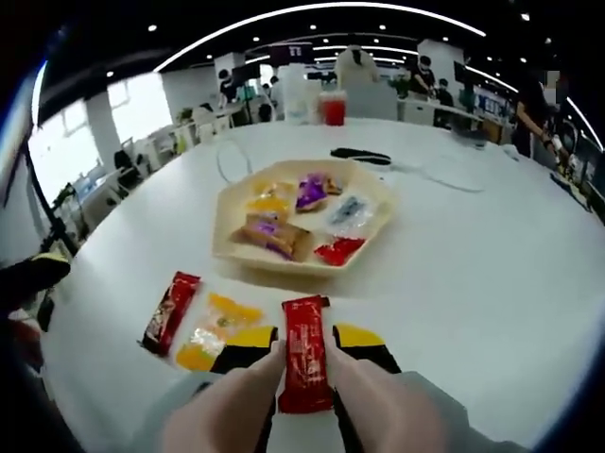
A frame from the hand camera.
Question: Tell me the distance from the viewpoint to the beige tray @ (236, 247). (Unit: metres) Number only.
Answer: 0.199

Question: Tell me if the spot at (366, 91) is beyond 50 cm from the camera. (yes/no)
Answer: Yes

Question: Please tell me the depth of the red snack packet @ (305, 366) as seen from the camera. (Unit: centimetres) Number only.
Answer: 10.4

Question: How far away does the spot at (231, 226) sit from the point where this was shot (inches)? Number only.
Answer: 8.6

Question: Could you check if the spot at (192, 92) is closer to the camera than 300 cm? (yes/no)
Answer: No

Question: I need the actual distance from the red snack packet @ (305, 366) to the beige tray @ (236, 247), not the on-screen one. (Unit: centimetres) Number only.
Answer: 13.7

